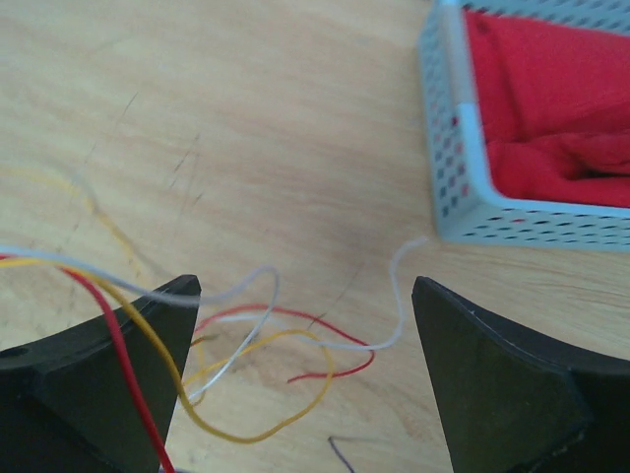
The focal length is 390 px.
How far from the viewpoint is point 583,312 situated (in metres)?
0.275

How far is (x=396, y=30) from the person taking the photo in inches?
13.85

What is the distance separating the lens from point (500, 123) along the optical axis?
276 millimetres

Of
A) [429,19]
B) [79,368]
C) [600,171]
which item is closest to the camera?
[79,368]

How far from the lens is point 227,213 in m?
0.271

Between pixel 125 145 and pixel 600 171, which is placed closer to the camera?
pixel 600 171

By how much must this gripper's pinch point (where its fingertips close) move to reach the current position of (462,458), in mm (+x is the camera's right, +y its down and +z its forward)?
(45, 41, -46)

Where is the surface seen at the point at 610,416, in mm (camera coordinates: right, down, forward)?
(41, 25, 54)

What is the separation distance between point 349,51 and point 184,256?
0.225m

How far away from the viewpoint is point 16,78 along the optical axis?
288mm

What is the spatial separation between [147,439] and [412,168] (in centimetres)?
25.5

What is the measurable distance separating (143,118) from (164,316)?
22.5 centimetres

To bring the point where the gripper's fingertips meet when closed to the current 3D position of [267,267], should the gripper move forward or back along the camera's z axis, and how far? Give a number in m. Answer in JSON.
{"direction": "forward", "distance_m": 0.111}

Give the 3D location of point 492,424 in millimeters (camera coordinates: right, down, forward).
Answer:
(40, 42, 87)

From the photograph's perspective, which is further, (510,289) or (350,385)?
(510,289)

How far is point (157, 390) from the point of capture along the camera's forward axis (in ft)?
0.360

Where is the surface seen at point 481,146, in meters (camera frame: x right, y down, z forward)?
(0.091, -0.051, 0.214)

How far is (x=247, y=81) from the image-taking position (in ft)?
1.023

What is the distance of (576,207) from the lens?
0.213 m

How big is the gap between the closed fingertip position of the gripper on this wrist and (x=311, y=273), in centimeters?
11.3

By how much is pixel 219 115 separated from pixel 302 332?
176 millimetres

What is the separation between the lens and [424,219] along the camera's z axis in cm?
28.6

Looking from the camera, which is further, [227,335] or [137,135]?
[137,135]

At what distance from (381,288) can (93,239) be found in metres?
0.195

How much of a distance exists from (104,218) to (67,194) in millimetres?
32

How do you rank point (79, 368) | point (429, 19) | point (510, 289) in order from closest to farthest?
point (79, 368) → point (510, 289) → point (429, 19)

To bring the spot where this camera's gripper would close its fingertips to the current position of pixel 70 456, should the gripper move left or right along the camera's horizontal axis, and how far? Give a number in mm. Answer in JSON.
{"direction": "left", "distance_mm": 42}
